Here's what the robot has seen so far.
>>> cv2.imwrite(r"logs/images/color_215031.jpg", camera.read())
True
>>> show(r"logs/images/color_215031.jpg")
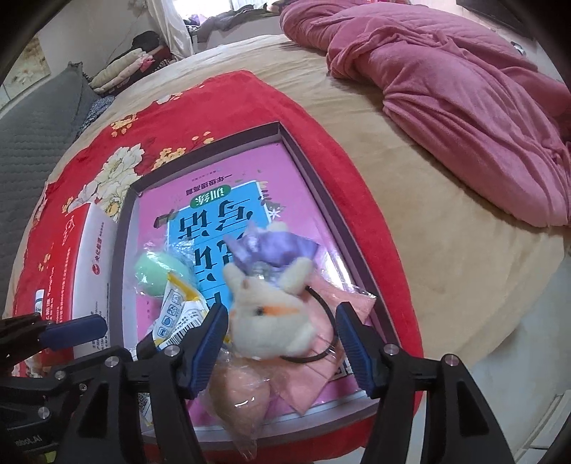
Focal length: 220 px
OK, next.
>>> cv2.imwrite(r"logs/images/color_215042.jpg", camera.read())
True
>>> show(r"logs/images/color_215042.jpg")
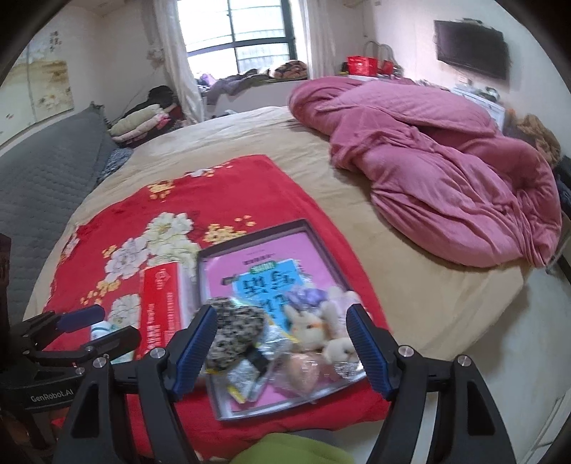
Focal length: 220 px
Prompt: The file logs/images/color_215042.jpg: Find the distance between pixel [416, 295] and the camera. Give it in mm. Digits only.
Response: 314

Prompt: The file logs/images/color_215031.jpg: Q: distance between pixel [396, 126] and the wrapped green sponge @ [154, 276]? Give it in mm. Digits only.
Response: 362

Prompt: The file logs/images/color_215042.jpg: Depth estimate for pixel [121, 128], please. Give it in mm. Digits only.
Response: 1294

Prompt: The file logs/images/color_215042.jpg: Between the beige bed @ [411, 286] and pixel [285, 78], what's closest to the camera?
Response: beige bed @ [411, 286]

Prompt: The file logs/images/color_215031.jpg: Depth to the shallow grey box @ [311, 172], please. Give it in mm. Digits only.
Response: 197

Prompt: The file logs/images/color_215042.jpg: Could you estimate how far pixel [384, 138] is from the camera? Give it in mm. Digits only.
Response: 437

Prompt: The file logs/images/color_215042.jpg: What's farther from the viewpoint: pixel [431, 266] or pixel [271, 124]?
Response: pixel [271, 124]

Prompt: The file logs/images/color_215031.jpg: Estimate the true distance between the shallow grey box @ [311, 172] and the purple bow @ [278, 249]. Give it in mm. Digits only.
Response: 93

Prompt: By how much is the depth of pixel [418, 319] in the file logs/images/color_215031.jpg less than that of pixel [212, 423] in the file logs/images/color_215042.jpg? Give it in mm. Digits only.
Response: 57

